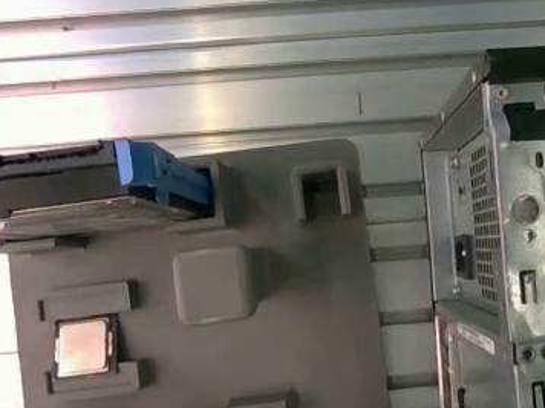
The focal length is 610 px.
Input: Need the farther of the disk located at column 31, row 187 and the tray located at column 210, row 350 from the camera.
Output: The tray is farther.
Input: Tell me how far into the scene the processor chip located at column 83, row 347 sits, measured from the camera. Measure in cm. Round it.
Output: Estimated at 36 centimetres.
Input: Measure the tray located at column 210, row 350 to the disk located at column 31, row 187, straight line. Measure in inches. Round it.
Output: It's about 7 inches.
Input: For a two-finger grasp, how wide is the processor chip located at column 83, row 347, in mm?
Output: Around 34 millimetres across.
